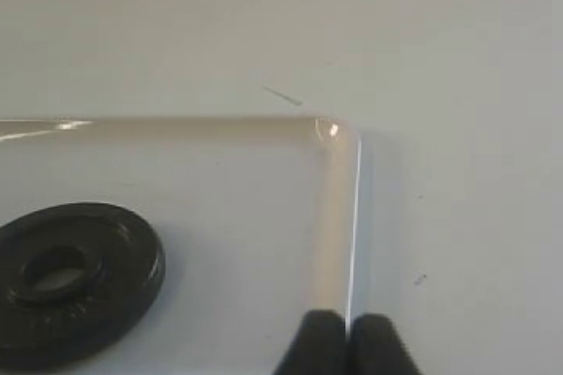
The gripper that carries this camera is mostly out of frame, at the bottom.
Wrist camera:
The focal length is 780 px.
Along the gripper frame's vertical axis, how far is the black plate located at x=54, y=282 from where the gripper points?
It's 11.0 centimetres down.
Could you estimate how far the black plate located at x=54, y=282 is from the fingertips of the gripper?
Estimated at 28.3 centimetres.
